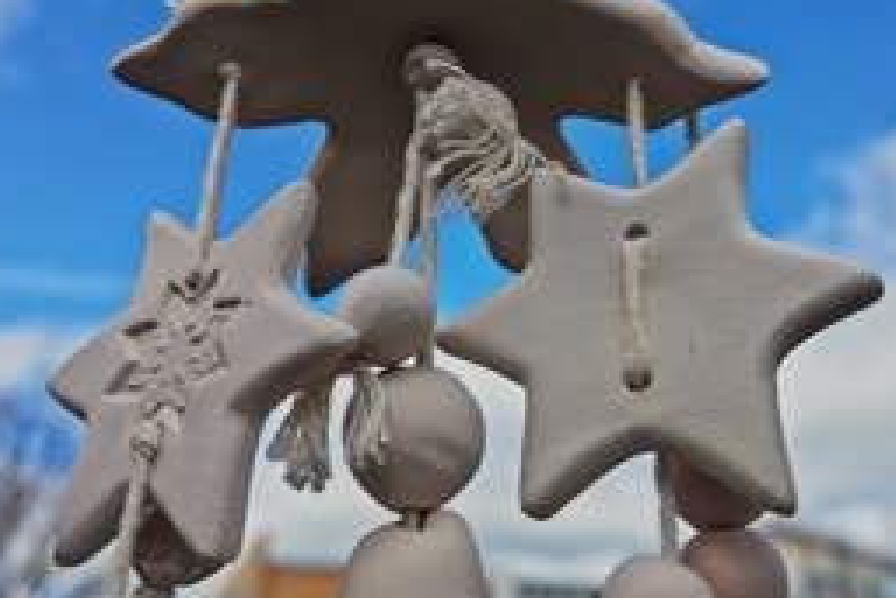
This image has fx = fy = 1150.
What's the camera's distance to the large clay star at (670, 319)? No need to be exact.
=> Close to 201 millimetres.
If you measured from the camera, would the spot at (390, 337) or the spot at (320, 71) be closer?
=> That's the spot at (390, 337).
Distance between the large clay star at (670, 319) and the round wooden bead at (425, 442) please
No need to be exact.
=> That's roughly 48 millimetres.
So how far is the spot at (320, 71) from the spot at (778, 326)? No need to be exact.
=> 119 millimetres or so.
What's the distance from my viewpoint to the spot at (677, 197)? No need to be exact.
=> The depth is 211 millimetres.
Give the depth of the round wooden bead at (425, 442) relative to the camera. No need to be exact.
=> The depth is 193 millimetres.
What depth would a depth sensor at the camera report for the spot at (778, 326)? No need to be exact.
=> The spot at (778, 326) sits about 194 millimetres away.
